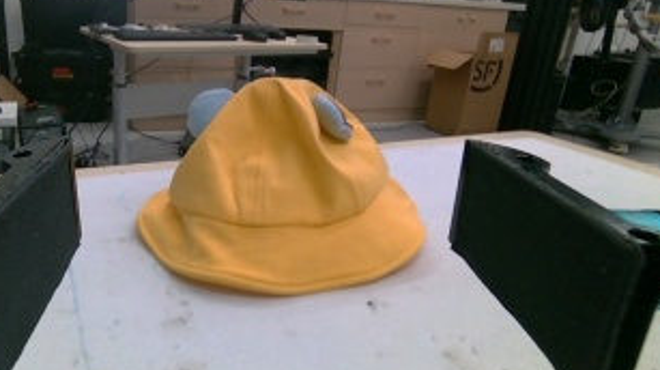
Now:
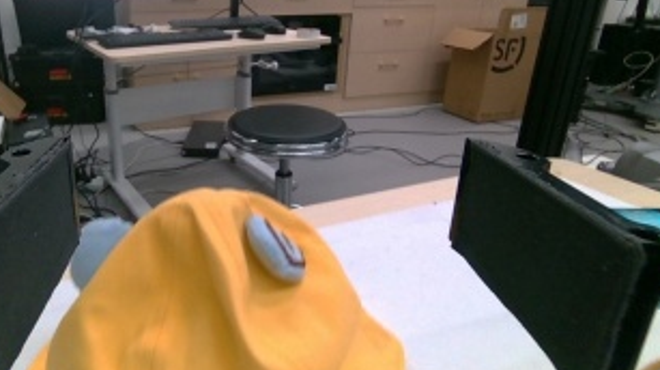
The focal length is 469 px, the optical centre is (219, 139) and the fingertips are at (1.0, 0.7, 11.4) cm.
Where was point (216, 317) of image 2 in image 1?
[297, 149]
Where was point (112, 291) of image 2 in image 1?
[225, 131]
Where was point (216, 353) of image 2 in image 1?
[299, 168]
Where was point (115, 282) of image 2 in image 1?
[226, 126]
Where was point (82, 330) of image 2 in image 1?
[208, 150]
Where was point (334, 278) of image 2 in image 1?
[369, 143]
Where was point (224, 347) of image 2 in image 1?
[304, 165]
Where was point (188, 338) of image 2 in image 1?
[278, 161]
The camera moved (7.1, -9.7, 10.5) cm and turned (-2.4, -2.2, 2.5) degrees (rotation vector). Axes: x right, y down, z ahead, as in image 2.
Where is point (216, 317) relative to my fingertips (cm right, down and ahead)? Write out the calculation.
Same point in image 1: (297, 149)
Lens distortion: small
Without the rotation = (297, 149) rotated by (2.4, 2.2, -2.5) degrees = (316, 126)
Parallax in y = 126 - 317 = -191 px
Pixels from centre = 126 - 139 = -13 px
Depth = (focal length * move down - pixels from centre * move ahead) / parallax = (469 * (-9.7) - (-13) * 10.5) / (-191) = (-4549.3 - (-136.5)) / (-191) = -4412.8 / (-191) = 23.1 cm
Right of the camera = (x - centre x) * depth / focal length = (216 - 219) * 23.1 / 469 = -0.1 cm
Down from the camera = (y - centre y) * depth / focal length = (317 - 139) * 23.1 / 469 = 8.8 cm
Offset = (right, down, depth) - fingertips = (-0.1, 8.8, 23.1) - (1.0, 0.7, 11.4) = (-1.1, 8.1, 11.7) cm
If I closed now, would that point be between the fingertips? no
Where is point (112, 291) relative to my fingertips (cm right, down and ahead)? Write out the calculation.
Same point in image 1: (225, 131)
Lens distortion: small
Without the rotation = (225, 131) rotated by (2.4, 2.2, -2.5) degrees = (242, 111)
Parallax in y = 111 - 291 = -180 px
Pixels from centre = 111 - 139 = -28 px
Depth = (focal length * move down - pixels from centre * move ahead) / parallax = (469 * (-9.7) - (-28) * 10.5) / (-180) = (-4549.3 - (-294)) / (-180) = -4255.3 / (-180) = 23.6 cm
Right of the camera = (x - centre x) * depth / focal length = (112 - 219) * 23.6 / 469 = -5.4 cm
Down from the camera = (y - centre y) * depth / focal length = (291 - 139) * 23.6 / 469 = 7.6 cm
Offset = (right, down, depth) - fingertips = (-5.4, 7.6, 23.6) - (1.0, 0.7, 11.4) = (-6.4, 6.9, 12.2) cm
If I closed now, would that point be between the fingertips? no
